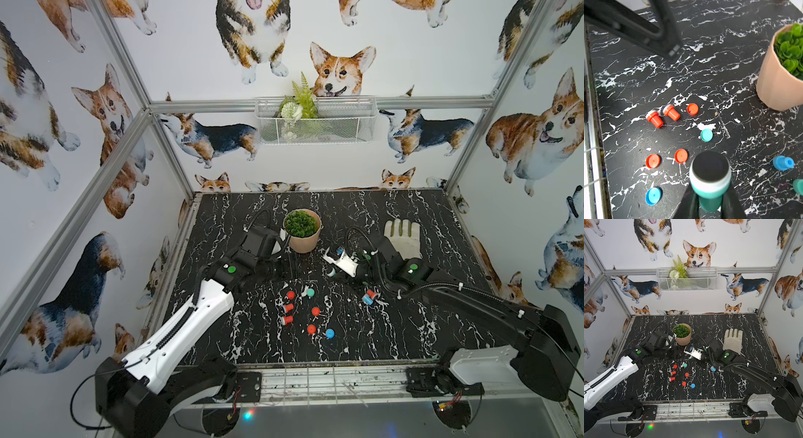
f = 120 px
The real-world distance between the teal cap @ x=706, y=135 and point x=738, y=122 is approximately 0.08 m.
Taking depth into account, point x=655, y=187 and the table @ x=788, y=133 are 0.30 m apart.
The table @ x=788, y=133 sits 0.25 m from the camera.
